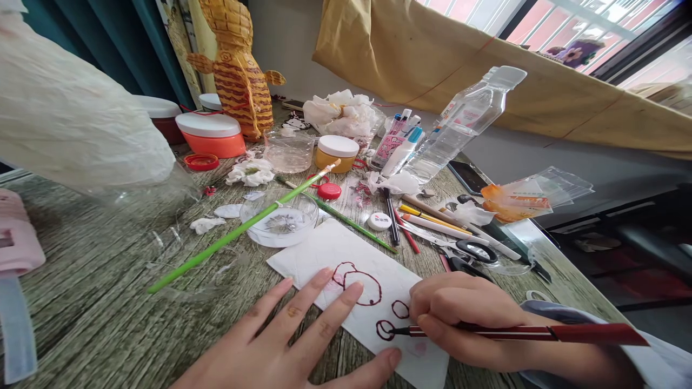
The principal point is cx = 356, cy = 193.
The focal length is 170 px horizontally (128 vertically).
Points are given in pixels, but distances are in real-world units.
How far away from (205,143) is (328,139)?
16.3 centimetres

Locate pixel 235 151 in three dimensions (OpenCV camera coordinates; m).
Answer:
(-0.176, -0.082, 0.251)

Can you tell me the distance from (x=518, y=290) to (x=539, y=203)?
0.529ft

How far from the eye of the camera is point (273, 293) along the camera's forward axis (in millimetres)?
132

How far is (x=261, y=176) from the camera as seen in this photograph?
21.6cm

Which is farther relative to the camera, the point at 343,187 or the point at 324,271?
the point at 343,187

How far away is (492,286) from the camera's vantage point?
12.2cm

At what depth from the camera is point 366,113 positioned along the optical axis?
0.29m

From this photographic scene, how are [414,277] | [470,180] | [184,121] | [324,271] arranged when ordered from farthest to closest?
1. [470,180]
2. [184,121]
3. [414,277]
4. [324,271]

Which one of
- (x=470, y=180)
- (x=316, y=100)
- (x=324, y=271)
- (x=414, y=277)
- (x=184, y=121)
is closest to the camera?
(x=324, y=271)

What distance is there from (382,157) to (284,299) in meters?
0.29

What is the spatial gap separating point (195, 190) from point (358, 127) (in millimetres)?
257

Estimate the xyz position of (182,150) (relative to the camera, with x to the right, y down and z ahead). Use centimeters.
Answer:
(-23.8, -7.8, 23.7)

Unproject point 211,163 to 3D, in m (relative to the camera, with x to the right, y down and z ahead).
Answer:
(-0.193, -0.054, 0.230)

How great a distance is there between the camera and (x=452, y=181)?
14.97 inches

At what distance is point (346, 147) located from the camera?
0.869 ft

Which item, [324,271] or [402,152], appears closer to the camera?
[324,271]

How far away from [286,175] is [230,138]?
97mm

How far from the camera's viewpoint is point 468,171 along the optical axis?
435 mm

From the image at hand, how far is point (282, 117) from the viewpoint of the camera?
0.41m

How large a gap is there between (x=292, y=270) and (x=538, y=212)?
0.36m

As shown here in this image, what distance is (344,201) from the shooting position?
24.2 cm
